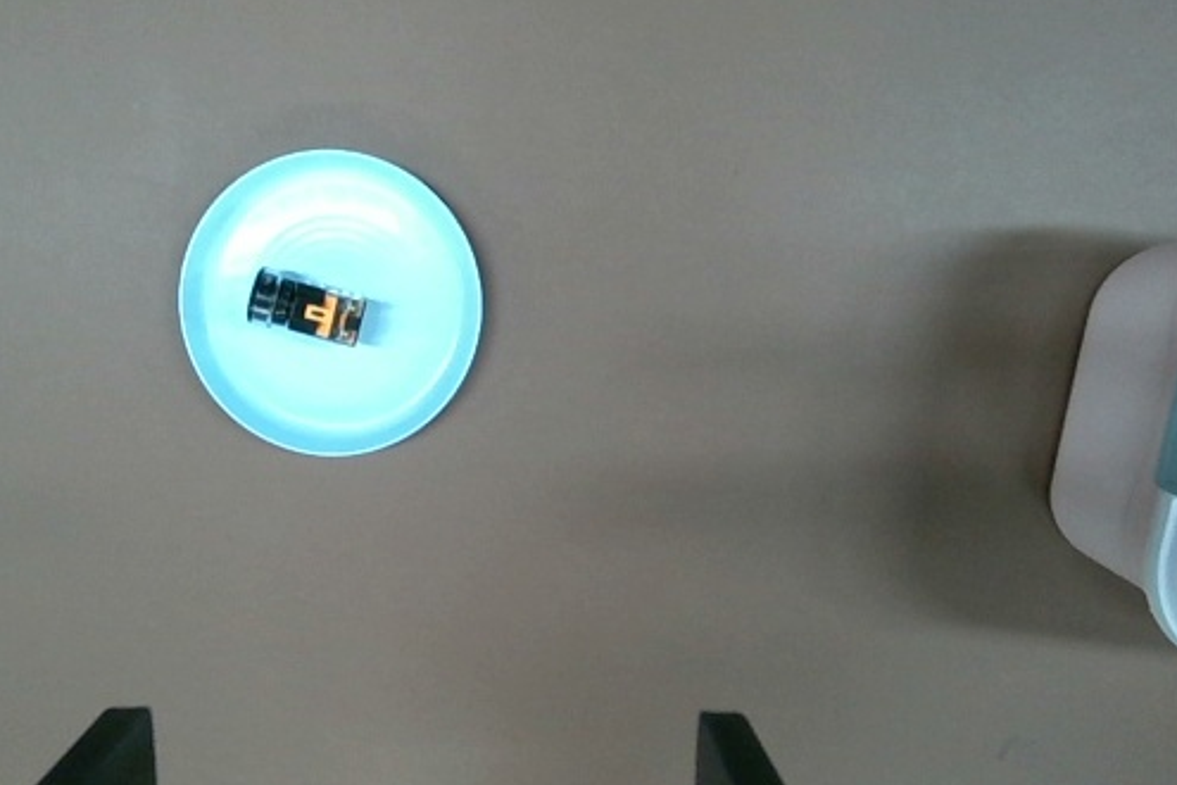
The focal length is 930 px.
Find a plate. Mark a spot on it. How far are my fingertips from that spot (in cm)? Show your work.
Where the fingertips would meet: pixel (425, 763), depth ≈ 16.4 cm
Plate: pixel (407, 369), depth ≈ 57.7 cm
Forward = object depth - fingertip depth = 57.7 - 16.4 = 41.3 cm
Right of the fingertips ≈ -3.7 cm
Down from the fingertips ≈ -9.0 cm
Straight-line distance = √(forward² + right² + down²) = √(41.3² + (-3.7)² + (-9.0)²) = 42.4 cm
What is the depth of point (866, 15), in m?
0.540
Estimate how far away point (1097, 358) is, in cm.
53.3
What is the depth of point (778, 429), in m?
0.581
